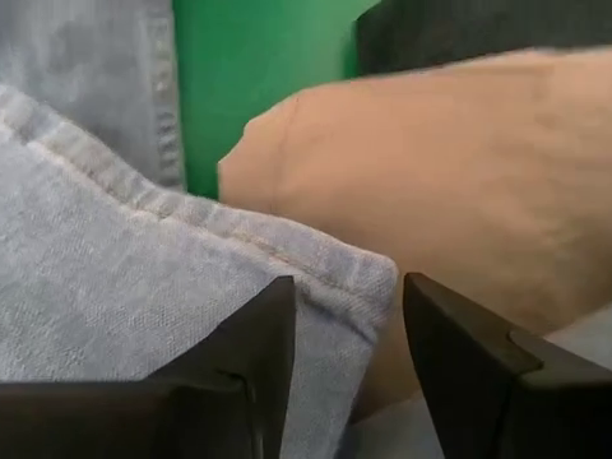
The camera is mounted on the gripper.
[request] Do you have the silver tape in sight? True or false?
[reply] False.
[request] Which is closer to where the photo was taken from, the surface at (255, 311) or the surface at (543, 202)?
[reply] The surface at (255, 311).
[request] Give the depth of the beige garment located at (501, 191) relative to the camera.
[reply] 11.8 cm.
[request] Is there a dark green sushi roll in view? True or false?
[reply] False.
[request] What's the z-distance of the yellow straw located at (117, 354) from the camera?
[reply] No yellow straw in this image.
